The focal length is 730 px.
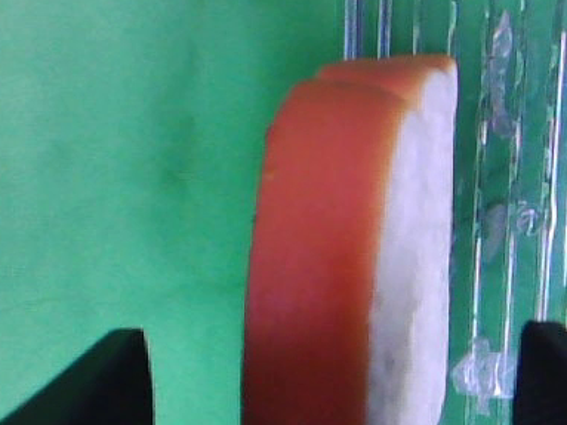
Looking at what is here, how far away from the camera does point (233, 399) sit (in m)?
0.242

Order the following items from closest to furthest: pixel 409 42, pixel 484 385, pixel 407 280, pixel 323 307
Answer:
1. pixel 323 307
2. pixel 407 280
3. pixel 409 42
4. pixel 484 385

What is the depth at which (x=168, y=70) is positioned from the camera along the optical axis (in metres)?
0.221

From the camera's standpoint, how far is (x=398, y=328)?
0.123 m

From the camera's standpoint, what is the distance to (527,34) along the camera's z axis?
0.224 meters

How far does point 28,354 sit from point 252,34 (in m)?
0.121

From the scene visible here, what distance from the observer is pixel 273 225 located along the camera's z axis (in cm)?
10.6

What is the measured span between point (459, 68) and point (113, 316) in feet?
0.438

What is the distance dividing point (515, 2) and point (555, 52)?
2.1cm

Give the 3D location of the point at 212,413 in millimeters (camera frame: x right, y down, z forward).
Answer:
(-23, 65, 242)

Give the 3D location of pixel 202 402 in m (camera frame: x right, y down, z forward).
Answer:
(-0.026, 0.061, 0.241)

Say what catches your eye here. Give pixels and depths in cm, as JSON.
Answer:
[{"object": "bread slice", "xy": [347, 305], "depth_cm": 10.3}]

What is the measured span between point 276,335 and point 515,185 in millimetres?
152

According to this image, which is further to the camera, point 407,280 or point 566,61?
point 566,61

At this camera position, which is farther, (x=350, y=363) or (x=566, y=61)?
(x=566, y=61)

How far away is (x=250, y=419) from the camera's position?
4.17 inches

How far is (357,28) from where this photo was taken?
8.71 inches

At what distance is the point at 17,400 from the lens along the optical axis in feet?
0.780
